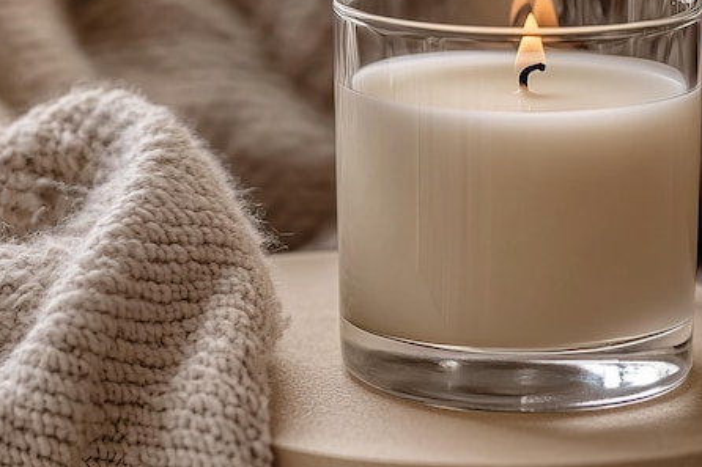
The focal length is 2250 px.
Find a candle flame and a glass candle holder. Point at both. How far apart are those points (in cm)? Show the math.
Candle flame: at (529, 52), depth ≈ 47.7 cm
Glass candle holder: at (517, 187), depth ≈ 47.0 cm
Difference across the image ≈ 2.8 cm
Depth difference = 47.7 − 47.0 = 0.7 cm
Distance = √(difference across the image² + depth difference²) = √(2.8² + 0.7²) = 2.9 cm
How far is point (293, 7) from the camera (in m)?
0.711
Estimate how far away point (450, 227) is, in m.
0.474
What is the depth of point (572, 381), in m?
0.478
